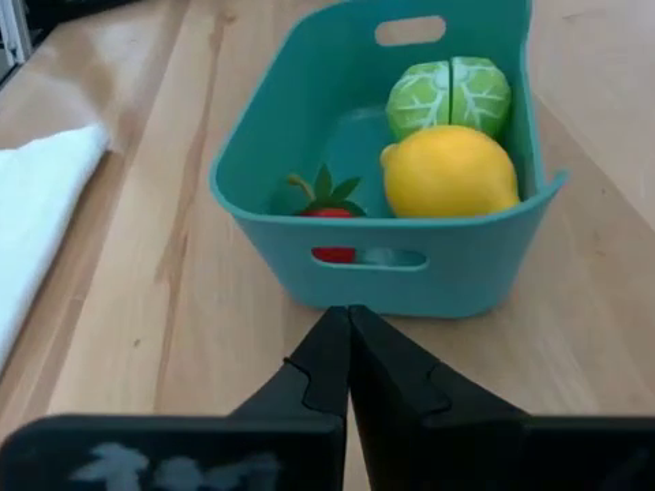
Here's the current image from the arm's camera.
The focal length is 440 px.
How far back from the yellow lemon at 450,172 is the spot at 538,83 along the optical axis, in inches? A rough figure will do. 4 inches
Order the spot at 205,212 and the spot at 464,298 by distance to the camera: which is closest? the spot at 464,298
I need to know if the spot at 86,104 is closer than 6 inches to the camera. Yes or no? no
Distance of the spot at 32,62 from the lens, in inches? A rough figure will do. 17 inches
What's the depth to the spot at 360,45, in inches? A rough figure will do. 9 inches
Measure the straight-line distance from the yellow lemon at 450,172 to the spot at 205,212. Report lengths in inches. A rough figure will do. 5 inches
